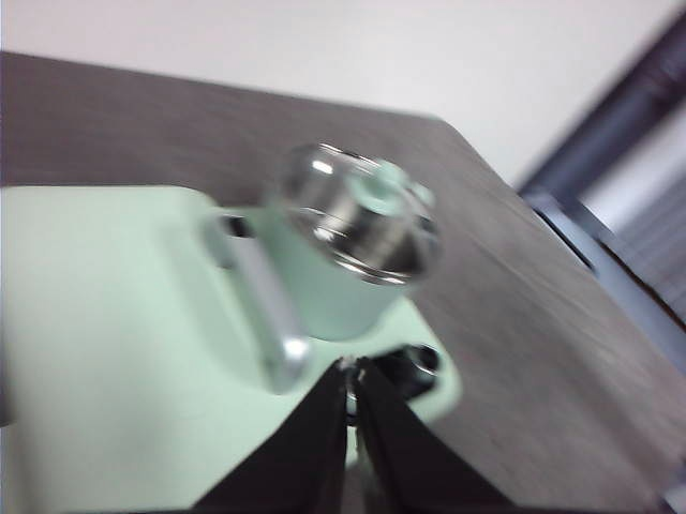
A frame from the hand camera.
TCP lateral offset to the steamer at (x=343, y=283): left 7 mm
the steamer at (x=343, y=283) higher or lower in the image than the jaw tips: higher
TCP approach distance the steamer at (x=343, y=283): 233 mm
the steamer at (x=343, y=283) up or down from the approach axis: down
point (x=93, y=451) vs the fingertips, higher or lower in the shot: lower
